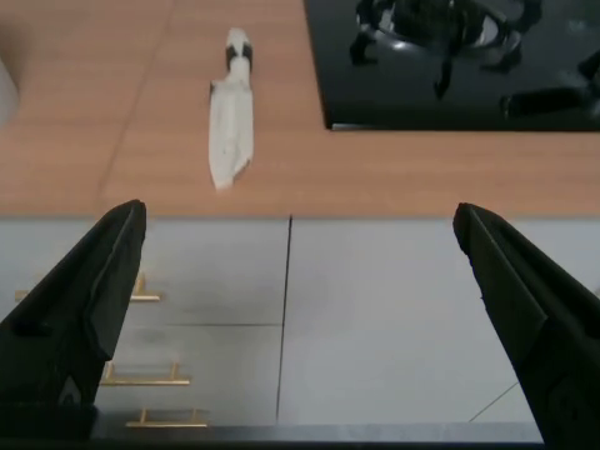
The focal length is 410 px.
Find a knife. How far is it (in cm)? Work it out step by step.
Pixel: (231, 113)
Edge pixels: (209, 108), (253, 108)
Size in pixels = 253 - 209 = 44 px
Physical size ≈ 4.3 cm
Distance from the camera = focal length × physical size / size in pixels = 410 × 4.3 / 44 = 40.1 cm
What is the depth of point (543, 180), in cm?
36.5
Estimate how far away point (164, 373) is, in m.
0.68
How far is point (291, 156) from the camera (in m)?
0.37
